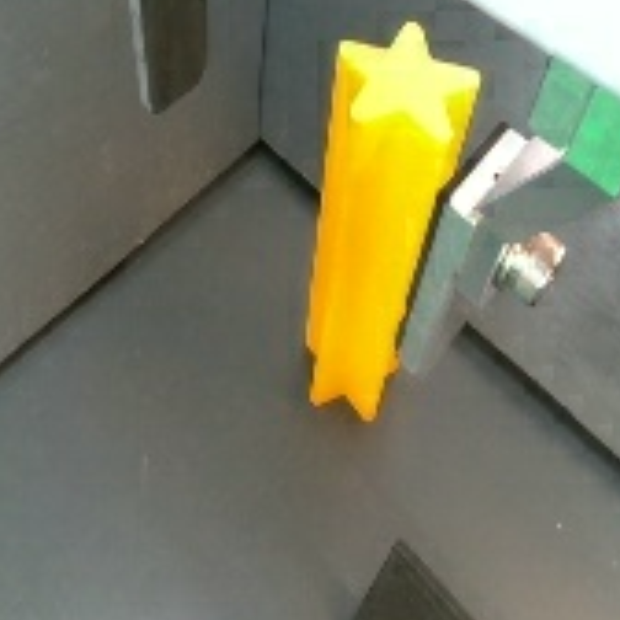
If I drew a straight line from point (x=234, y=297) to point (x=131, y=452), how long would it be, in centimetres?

9.6 centimetres

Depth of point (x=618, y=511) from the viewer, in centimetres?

31.5 centimetres

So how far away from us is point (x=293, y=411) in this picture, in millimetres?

322 millimetres

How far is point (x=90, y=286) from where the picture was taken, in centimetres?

33.8 centimetres

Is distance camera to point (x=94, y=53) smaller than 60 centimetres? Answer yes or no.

Yes

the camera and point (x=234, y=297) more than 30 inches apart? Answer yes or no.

No

